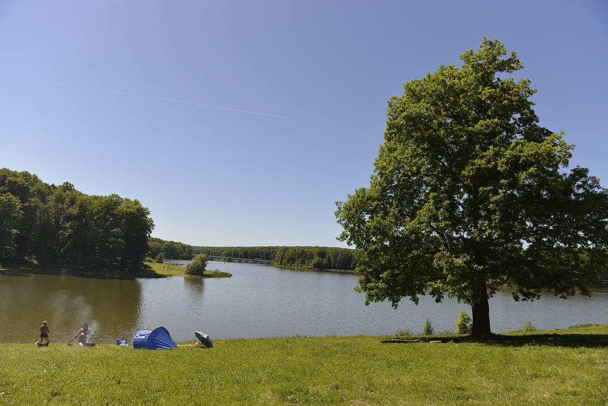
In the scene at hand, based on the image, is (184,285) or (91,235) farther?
(91,235)

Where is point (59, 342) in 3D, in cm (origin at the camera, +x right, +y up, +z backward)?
(-1664, -948, -2316)

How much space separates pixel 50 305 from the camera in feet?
118

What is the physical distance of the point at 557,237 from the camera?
15156mm

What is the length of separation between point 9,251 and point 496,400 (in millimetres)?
86931

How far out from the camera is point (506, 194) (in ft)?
50.5

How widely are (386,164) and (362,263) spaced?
6.05 m

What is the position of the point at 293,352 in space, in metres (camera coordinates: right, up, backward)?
(-0.47, -6.51, -14.79)

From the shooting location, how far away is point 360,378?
1070 cm

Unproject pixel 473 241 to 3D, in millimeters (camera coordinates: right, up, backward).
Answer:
(7794, -1762, -15570)

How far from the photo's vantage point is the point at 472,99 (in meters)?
17.5

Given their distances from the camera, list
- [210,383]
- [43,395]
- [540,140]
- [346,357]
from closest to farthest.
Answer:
[43,395] < [210,383] < [346,357] < [540,140]

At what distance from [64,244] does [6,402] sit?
8648 centimetres

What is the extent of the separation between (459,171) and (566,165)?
4.45 m

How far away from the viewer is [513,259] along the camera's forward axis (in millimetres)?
15531

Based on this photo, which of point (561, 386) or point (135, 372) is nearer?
point (561, 386)

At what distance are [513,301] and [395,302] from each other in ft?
175

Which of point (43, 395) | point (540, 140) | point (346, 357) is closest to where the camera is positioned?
point (43, 395)

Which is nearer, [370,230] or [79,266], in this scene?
[370,230]

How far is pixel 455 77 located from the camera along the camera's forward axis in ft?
61.1

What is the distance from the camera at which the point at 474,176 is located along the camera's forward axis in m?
16.3

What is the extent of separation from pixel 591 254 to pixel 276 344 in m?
15.3

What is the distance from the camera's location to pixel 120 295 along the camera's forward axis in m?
47.7
